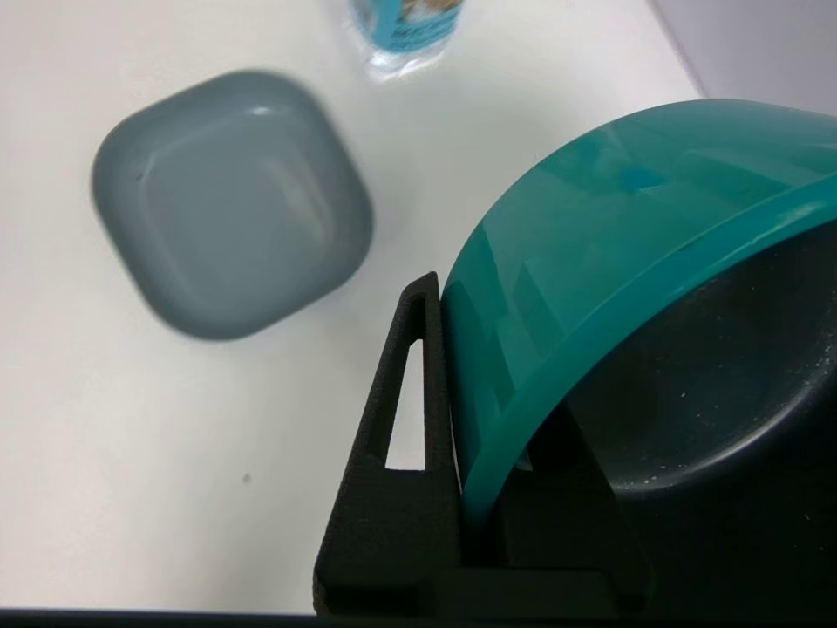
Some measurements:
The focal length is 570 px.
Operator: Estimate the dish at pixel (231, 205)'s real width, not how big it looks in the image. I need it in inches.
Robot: That'd be about 5.7 in.
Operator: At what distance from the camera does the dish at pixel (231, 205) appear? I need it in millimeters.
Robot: Depth: 328 mm.
